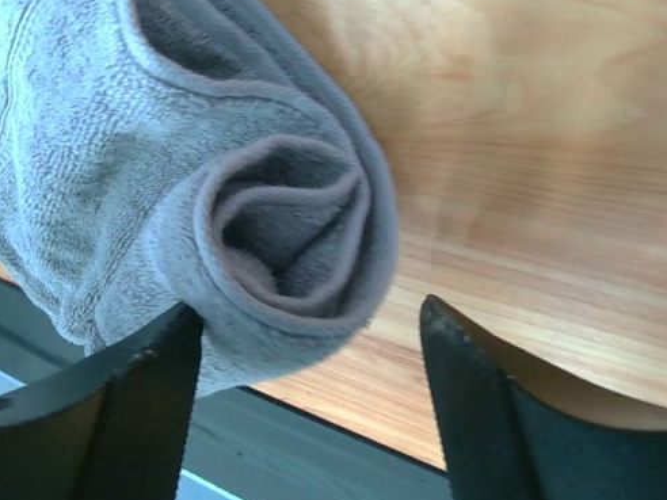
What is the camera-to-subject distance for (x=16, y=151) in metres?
0.18

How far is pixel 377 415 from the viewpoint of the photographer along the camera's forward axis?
222mm

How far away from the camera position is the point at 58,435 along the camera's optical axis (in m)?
0.07

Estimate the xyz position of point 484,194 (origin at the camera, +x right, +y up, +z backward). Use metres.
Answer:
(0.040, 0.015, -0.140)

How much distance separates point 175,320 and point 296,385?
12.5cm

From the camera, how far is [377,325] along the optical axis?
0.621 feet

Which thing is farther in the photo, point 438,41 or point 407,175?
point 407,175

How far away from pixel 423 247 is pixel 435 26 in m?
0.06

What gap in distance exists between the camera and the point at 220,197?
125mm

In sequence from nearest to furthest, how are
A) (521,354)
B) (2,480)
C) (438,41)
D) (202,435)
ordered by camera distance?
1. (2,480)
2. (521,354)
3. (438,41)
4. (202,435)

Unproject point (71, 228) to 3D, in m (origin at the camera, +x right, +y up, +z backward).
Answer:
(-0.093, 0.008, -0.182)

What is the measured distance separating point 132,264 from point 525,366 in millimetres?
114

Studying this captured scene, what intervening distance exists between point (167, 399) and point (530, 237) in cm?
9.9

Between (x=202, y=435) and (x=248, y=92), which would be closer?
(x=248, y=92)

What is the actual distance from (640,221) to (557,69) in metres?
0.04

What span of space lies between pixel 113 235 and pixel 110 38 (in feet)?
0.21

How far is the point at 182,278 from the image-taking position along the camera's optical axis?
0.13m

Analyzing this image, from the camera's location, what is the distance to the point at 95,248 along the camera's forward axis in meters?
0.18

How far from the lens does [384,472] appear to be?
242mm

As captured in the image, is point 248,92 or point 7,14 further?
point 7,14

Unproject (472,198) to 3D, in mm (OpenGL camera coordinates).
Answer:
(37, 14, -143)

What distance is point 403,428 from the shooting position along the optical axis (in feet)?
0.72

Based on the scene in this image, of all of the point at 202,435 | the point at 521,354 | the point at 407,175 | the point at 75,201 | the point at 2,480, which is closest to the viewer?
the point at 2,480
